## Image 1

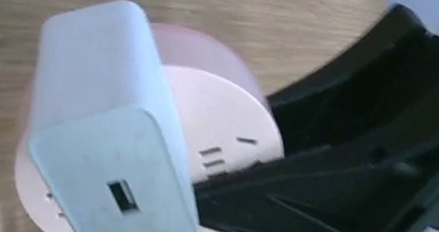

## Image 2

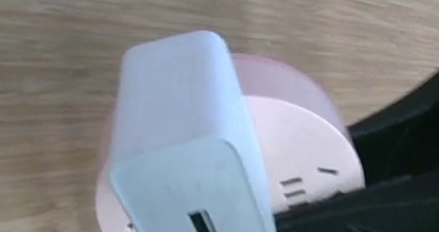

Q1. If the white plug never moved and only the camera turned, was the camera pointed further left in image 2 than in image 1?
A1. yes

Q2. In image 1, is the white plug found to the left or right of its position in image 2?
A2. left

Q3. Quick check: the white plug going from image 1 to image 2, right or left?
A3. right

